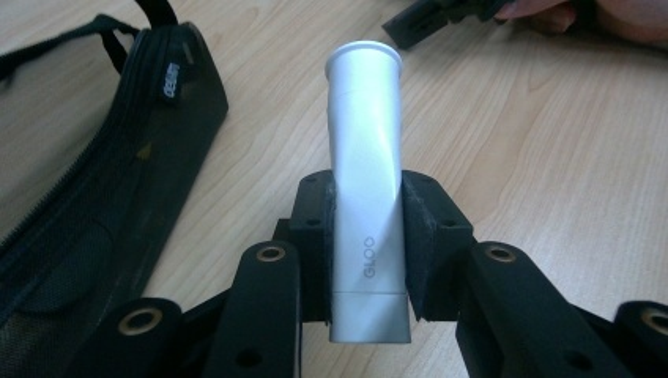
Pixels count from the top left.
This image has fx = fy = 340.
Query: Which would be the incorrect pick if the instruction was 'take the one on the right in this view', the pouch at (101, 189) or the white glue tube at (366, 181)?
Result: The pouch
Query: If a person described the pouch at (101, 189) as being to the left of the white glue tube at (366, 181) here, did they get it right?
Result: Yes
